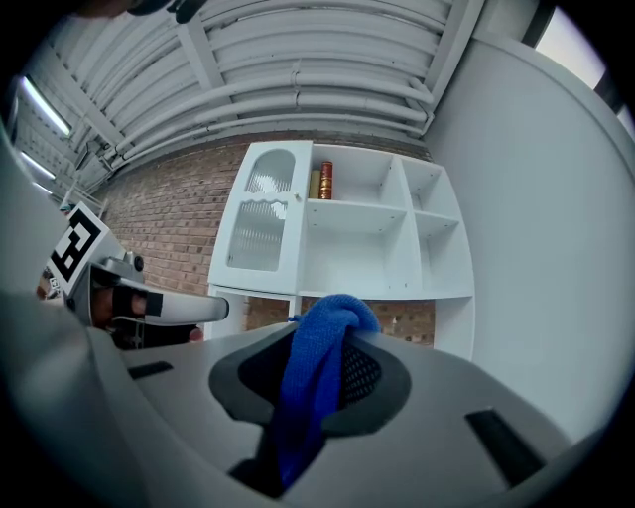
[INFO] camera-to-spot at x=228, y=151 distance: 103.2 centimetres
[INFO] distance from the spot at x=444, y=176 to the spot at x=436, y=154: 70.0 centimetres
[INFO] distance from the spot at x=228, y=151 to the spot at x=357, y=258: 133.1 centimetres
